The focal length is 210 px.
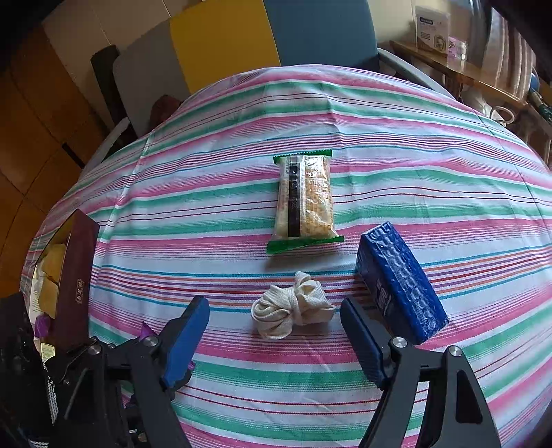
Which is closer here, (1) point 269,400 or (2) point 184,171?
(1) point 269,400

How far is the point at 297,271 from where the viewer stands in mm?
169

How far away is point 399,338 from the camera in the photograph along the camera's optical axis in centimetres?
7.3

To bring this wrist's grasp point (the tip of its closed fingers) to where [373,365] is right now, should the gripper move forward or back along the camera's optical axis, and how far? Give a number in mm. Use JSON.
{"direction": "back", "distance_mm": 61}

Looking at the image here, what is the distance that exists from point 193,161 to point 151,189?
0.250 feet

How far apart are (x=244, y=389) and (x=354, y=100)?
1.223ft

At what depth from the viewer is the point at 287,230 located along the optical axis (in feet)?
0.55

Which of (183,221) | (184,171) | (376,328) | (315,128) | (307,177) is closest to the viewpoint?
(376,328)

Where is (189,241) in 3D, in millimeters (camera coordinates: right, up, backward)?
(-87, -1, -207)

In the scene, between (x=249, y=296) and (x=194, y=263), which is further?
(x=194, y=263)

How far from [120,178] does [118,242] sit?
0.592 ft

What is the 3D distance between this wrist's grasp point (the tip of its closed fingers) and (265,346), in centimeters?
4.6

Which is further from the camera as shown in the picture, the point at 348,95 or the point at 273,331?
the point at 348,95

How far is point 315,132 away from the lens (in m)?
0.24

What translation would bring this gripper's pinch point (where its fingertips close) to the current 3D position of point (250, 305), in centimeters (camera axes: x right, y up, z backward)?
(-2.0, -1.4, -3.4)

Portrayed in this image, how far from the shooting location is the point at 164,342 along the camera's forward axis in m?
0.07

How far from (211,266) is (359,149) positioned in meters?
0.21

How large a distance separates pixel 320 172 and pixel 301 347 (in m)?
0.15

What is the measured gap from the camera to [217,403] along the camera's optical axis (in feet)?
0.41

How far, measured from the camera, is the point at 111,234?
248 millimetres

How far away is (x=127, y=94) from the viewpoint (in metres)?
0.63

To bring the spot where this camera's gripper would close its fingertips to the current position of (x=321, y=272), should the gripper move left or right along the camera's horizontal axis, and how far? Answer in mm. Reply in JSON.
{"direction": "right", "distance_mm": 36}

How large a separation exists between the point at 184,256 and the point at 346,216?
16.1 centimetres

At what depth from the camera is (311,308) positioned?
0.437 ft

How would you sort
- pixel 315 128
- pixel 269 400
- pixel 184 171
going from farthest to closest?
pixel 184 171 → pixel 315 128 → pixel 269 400

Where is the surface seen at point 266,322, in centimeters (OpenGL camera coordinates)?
(-0.5, -5.3, -13.2)

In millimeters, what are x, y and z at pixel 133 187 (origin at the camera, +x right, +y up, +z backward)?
(-232, 87, -286)
